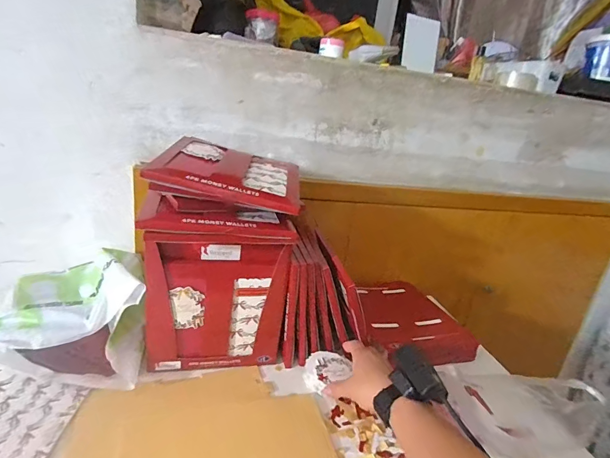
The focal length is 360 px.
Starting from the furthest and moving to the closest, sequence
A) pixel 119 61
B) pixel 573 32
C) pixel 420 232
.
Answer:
pixel 573 32 > pixel 420 232 > pixel 119 61

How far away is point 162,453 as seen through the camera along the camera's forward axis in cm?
43.4

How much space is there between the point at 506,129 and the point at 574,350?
2.780 ft

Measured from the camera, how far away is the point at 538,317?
3.994 ft

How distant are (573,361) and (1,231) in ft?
5.436

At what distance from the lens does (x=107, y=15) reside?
0.595 metres

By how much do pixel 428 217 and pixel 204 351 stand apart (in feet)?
2.018

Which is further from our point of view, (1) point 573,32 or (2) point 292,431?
(1) point 573,32

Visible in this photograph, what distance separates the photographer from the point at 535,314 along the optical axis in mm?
1214

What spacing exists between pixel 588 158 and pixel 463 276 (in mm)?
450

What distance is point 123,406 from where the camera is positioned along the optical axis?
0.477m

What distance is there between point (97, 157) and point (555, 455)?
2.930 ft

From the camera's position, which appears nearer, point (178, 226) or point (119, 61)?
point (178, 226)

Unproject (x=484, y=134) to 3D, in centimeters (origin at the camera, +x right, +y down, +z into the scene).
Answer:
(42.4, -22.3, 87.1)

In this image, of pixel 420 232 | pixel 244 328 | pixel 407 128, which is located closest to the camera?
pixel 244 328

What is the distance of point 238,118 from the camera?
0.719 metres

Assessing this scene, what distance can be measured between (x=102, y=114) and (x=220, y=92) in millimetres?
218

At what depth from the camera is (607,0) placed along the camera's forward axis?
1350mm

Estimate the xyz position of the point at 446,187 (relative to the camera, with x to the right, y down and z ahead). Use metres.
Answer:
(0.340, -0.099, 0.881)

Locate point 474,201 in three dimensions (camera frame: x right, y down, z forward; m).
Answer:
(0.418, -0.067, 0.908)

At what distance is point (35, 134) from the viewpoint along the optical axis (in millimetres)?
647

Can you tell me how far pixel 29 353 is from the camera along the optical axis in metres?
0.479

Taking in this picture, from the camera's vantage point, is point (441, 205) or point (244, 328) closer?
point (244, 328)
